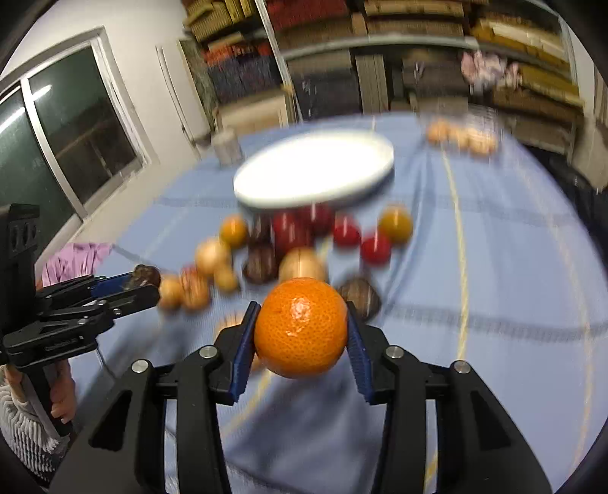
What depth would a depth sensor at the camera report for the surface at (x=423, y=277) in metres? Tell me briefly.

Close to 0.193 meters.

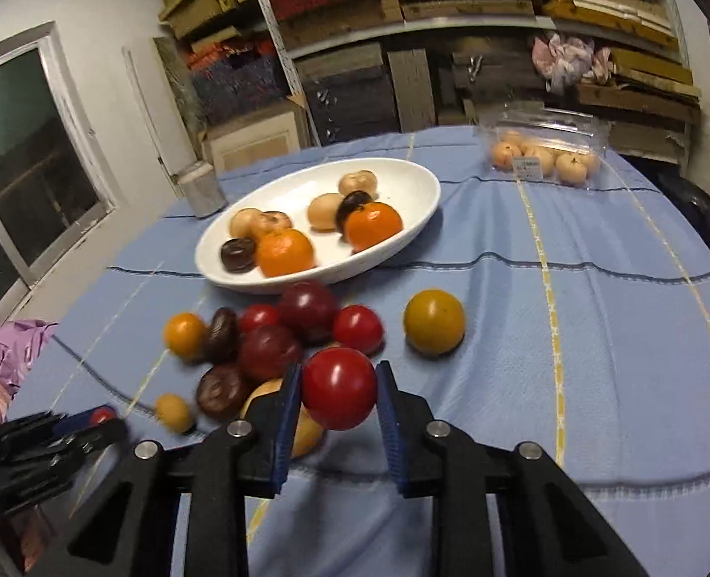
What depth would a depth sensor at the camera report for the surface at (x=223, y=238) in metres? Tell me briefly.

Close to 0.331 meters.

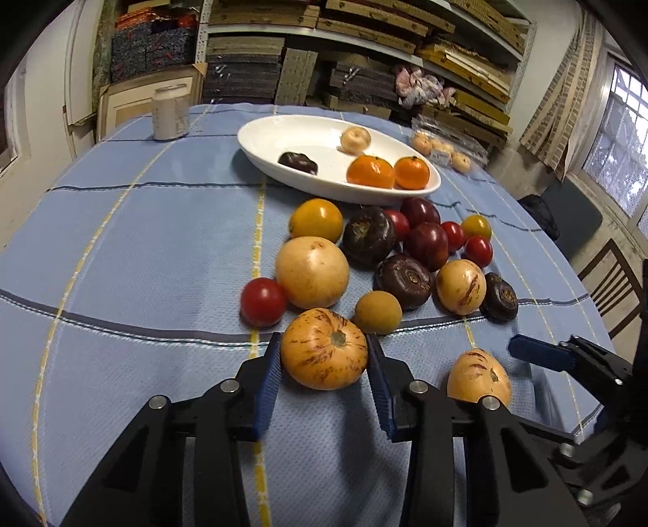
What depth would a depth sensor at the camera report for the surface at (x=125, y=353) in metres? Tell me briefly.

Close to 0.106 meters.

